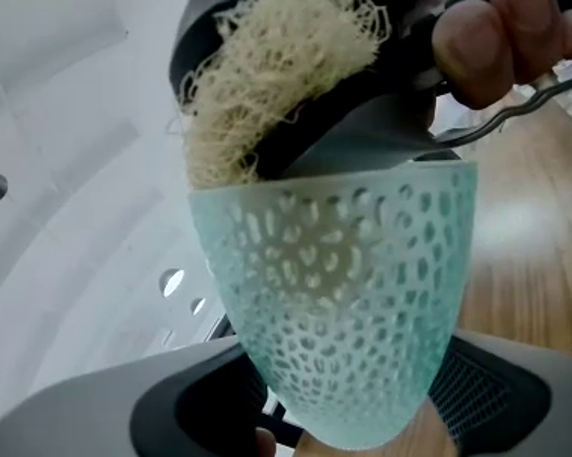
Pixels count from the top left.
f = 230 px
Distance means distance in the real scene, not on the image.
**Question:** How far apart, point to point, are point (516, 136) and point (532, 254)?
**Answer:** ~0.284 m

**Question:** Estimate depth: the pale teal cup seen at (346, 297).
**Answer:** Maybe 0.046 m.

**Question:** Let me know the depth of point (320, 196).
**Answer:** 0.039 m from the camera.

